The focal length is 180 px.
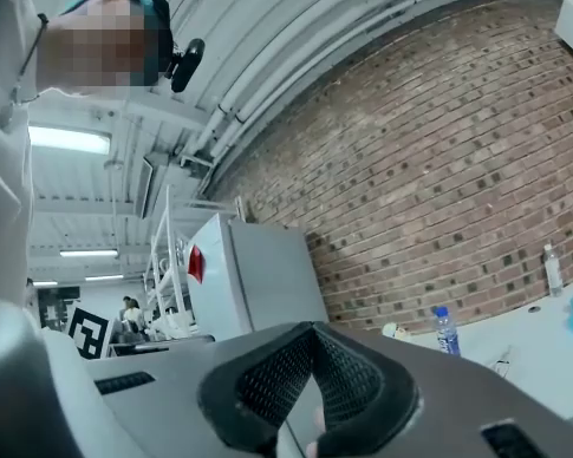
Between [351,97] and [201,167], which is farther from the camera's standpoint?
[201,167]

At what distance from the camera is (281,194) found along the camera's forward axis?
4.300 feet

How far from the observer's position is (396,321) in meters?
0.731

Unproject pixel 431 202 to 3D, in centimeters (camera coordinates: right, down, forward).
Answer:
(65.1, -12.8, 65.1)

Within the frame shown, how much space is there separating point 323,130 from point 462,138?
80.7cm

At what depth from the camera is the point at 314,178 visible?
111.2cm

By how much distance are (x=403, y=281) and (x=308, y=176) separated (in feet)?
2.753

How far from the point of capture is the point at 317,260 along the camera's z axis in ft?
3.543

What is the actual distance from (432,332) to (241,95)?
196.1 centimetres

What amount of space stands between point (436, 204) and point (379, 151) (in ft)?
1.309

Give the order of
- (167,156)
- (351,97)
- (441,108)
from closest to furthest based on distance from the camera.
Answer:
(441,108) < (351,97) < (167,156)

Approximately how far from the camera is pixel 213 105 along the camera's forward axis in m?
1.527

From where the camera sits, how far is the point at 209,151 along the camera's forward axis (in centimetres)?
174.5

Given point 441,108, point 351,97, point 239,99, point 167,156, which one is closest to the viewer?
point 441,108

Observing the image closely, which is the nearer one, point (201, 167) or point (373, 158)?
point (373, 158)

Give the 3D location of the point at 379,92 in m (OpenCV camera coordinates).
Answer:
(0.513, -0.804, 0.811)

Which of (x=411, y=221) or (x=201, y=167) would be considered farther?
(x=201, y=167)

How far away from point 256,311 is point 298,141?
3.684 feet

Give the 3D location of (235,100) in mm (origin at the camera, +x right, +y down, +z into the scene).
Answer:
(-398, -945, 1175)

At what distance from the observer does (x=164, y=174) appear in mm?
1778

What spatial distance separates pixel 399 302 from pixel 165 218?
1605mm

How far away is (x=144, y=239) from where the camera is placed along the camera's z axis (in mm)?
2987

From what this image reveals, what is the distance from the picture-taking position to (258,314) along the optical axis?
2.131ft
